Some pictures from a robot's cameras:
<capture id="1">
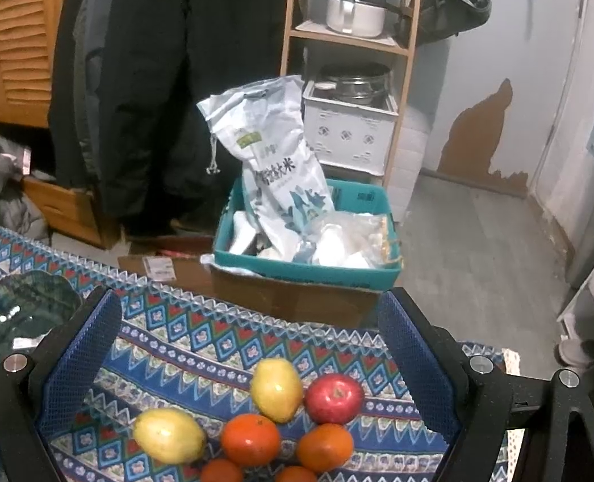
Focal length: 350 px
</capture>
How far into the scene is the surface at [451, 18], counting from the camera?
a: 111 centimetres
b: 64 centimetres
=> b
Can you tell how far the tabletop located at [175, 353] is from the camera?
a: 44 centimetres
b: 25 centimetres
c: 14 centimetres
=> a
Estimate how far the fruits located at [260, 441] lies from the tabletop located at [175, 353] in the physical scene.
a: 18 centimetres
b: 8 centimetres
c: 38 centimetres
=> a
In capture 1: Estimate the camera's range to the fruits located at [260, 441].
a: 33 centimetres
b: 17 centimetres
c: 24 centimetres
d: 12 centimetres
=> a
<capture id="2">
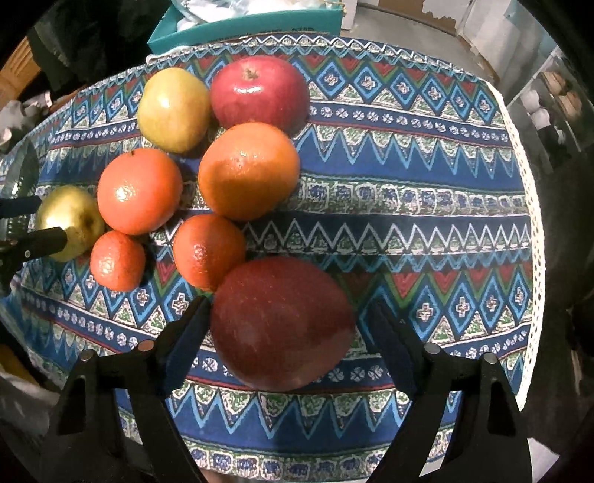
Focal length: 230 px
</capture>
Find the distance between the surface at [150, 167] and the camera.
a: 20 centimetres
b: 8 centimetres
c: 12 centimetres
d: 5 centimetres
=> c
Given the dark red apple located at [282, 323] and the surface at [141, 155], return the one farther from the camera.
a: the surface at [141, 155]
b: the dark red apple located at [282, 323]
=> a
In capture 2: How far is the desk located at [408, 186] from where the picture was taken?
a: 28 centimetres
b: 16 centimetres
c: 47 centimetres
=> b
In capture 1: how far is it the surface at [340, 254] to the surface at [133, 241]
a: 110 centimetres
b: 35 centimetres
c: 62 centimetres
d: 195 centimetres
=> c
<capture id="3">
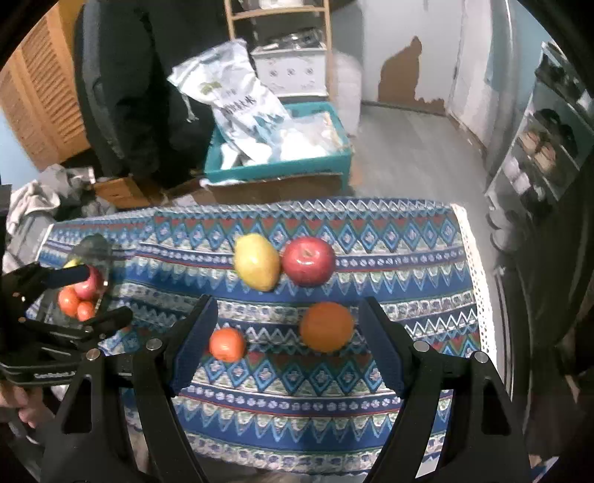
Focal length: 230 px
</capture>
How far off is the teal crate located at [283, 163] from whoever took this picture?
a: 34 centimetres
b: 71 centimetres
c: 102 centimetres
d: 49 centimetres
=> d
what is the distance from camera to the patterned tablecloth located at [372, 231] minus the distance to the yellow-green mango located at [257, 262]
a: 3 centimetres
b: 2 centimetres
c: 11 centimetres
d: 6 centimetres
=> d
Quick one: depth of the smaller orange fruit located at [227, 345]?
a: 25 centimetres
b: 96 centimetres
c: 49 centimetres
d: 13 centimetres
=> a
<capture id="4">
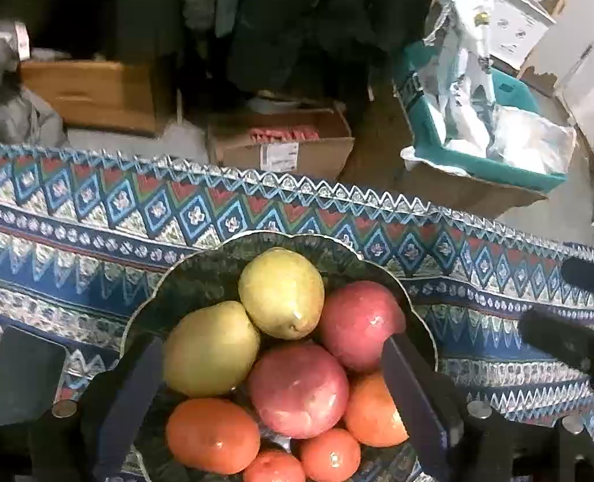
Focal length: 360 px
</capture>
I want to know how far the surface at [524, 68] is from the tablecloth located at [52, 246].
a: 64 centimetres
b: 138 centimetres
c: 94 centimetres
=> c
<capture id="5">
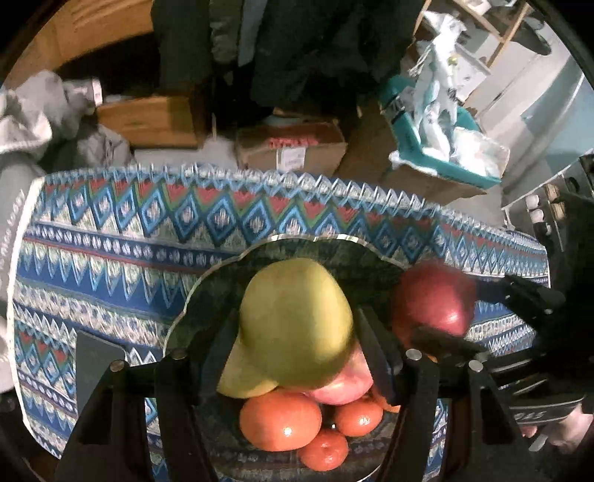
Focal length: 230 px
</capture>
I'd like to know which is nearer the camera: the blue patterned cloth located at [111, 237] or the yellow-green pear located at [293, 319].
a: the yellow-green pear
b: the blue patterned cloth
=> a
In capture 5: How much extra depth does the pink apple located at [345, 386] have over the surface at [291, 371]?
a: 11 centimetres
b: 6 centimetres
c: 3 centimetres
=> b
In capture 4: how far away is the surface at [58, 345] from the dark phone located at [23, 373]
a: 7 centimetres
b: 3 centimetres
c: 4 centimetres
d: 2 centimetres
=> c
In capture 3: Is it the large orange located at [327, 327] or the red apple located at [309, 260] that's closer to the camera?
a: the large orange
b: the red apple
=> a
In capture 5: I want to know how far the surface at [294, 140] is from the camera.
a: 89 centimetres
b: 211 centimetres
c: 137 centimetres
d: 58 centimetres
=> d
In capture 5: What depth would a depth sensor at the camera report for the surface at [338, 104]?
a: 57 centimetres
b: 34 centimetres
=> a
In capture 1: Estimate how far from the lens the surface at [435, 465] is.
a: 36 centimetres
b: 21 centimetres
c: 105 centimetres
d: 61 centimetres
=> a
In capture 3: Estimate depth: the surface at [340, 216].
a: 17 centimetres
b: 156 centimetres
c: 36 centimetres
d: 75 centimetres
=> c
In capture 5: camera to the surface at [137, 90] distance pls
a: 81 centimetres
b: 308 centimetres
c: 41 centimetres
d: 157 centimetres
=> c
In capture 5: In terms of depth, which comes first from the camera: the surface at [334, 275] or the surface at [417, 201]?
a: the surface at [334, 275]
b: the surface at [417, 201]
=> a
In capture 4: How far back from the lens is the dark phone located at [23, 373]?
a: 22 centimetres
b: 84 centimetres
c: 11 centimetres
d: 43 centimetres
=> a
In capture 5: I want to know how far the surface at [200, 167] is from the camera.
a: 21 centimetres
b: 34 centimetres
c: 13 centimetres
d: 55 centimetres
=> a
